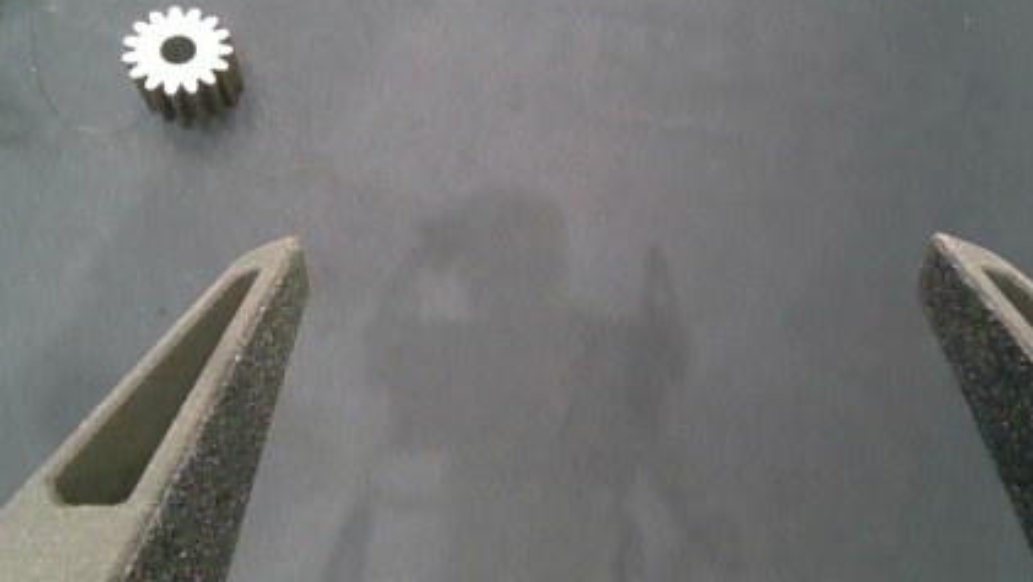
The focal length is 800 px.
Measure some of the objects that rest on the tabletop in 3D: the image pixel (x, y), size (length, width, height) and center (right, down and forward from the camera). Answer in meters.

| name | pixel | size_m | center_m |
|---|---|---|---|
| small metal gear | [185, 67] | [0.040, 0.040, 0.026] | [-0.139, -0.093, 0.341] |

